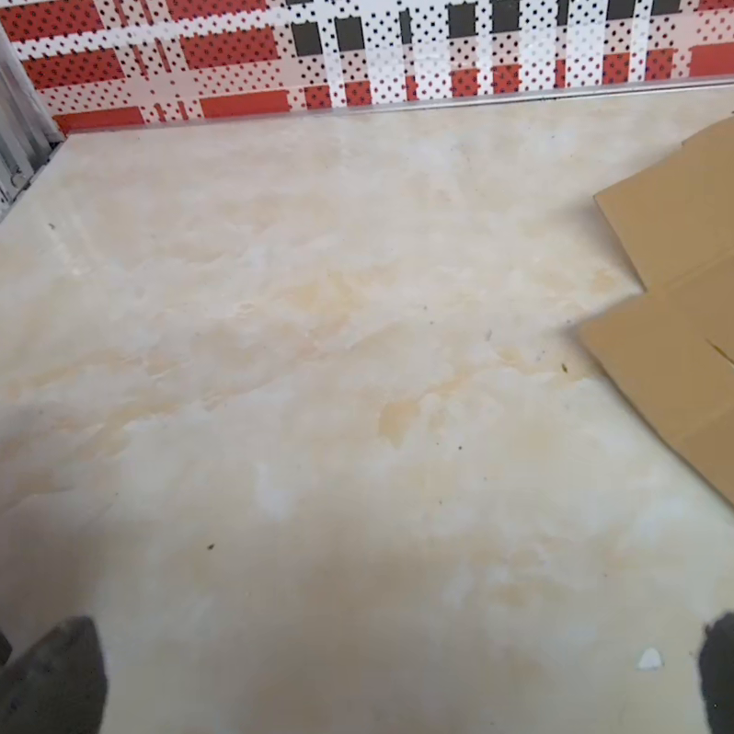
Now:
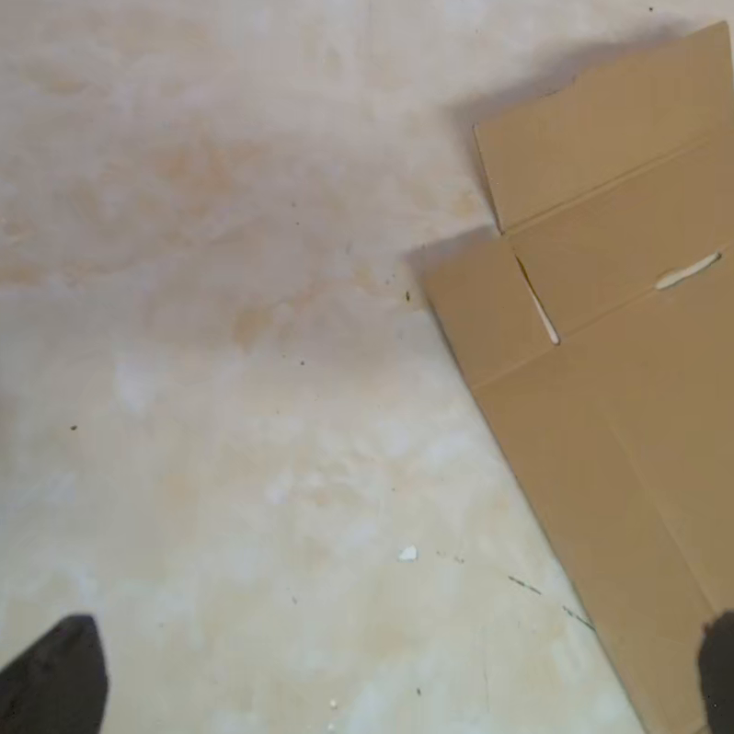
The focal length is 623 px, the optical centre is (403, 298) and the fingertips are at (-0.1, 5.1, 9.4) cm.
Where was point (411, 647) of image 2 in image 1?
out of view
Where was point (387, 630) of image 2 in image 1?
out of view
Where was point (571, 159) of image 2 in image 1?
[704, 218]
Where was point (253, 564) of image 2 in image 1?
[440, 692]
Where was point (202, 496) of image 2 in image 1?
[363, 609]
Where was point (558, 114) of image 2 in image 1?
[677, 175]
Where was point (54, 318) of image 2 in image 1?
[191, 440]
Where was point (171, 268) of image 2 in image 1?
[308, 378]
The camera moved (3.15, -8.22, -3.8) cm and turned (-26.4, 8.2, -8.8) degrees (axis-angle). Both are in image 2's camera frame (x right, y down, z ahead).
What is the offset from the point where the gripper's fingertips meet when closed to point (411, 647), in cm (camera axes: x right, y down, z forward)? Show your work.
In image 1: out of view, so can't triangulate
Estimated depth ≈ 23.7 cm
Right of the camera ≈ 0.3 cm
Down from the camera ≈ 12.4 cm
Offset = (right, down, depth) − fingertips = (0.3, 12.4, 23.7) − (-0.1, 5.1, 9.4) = (0.4, 7.3, 14.3) cm
Between the fingers? no
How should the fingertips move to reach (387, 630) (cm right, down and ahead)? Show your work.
In image 1: out of view, so can't triangulate
Estimated depth ≈ 23.8 cm
Right of the camera ≈ -0.6 cm
Down from the camera ≈ 11.9 cm
Offset = (right, down, depth) − fingertips = (-0.6, 11.9, 23.8) − (-0.1, 5.1, 9.4) = (-0.5, 6.8, 14.4) cm
Between the fingers? no
